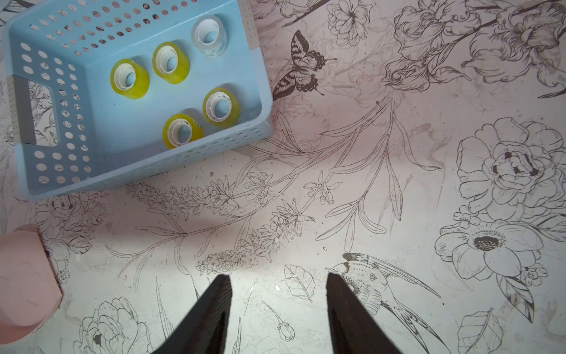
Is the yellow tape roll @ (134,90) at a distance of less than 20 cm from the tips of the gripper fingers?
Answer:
no
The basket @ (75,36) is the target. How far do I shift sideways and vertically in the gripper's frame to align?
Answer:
To center the basket @ (75,36) on the tool axis, the gripper moves 28 cm left and 12 cm up.
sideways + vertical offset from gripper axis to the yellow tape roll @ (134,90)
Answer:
In the end effector's frame, pointing the fingers straight at the yellow tape roll @ (134,90) calls for a shift of 21 cm left and 6 cm up.
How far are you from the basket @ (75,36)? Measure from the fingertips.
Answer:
The basket @ (75,36) lies roughly 40 cm from the fingertips.
